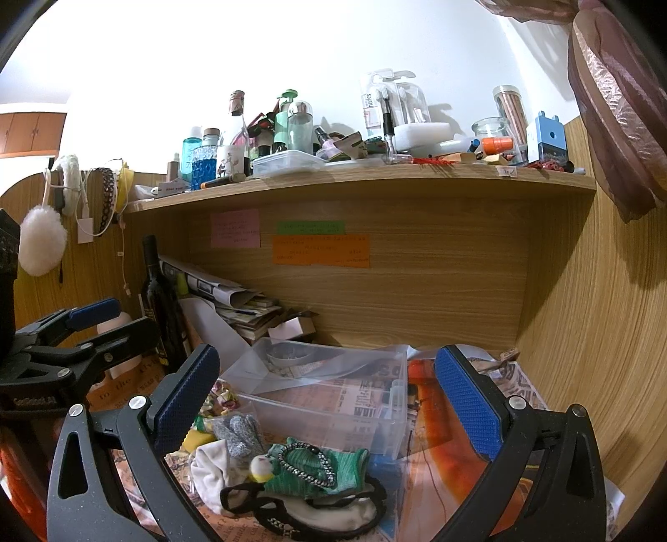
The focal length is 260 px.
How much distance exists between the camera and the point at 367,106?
0.38 m

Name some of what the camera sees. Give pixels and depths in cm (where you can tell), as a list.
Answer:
- white cloth (209, 467): 19.3 cm
- chain bracelet (317, 463)
- clear plastic box (334, 396)
- black mask (274, 517)
- grey glittery pouch (240, 432): 25.4 cm

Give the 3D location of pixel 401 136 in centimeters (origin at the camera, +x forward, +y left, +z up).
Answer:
(26.0, -8.7, 16.4)

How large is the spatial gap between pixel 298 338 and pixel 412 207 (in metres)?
0.33

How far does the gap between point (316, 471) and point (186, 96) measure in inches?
37.19

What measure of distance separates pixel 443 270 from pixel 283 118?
0.40 meters

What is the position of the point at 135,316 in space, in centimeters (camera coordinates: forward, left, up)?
(43.6, 41.1, -8.6)

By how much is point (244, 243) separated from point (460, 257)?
456 millimetres

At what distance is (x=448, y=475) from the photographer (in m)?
0.21

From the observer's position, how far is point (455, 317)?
449mm

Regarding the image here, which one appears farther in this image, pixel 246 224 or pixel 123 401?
pixel 246 224

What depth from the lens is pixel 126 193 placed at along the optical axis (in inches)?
14.52

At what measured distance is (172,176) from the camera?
1.294ft

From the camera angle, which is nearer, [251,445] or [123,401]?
[251,445]

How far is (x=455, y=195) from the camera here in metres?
0.37

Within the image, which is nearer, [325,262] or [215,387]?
[215,387]

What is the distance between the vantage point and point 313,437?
11.29 inches

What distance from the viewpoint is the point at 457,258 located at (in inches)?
16.81
